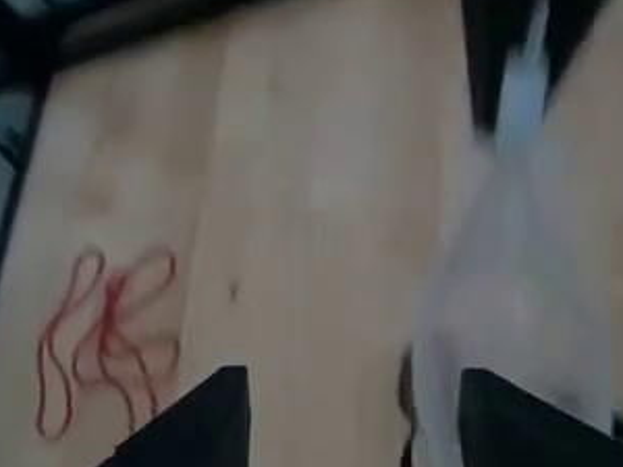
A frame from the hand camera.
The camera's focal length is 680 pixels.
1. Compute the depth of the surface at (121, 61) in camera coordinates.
Roughly 23.6 inches from the viewpoint.
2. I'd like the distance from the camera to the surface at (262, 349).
Looks like 15.9 inches.
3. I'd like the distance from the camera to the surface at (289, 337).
About 15.7 inches from the camera.
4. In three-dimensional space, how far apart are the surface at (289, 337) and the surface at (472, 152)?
I get 5.9 inches.
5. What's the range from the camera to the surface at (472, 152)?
Maybe 15.6 inches.
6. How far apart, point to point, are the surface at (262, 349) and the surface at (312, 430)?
approx 2.4 inches
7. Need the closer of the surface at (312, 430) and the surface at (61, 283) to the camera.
It looks like the surface at (312, 430) is nearer.
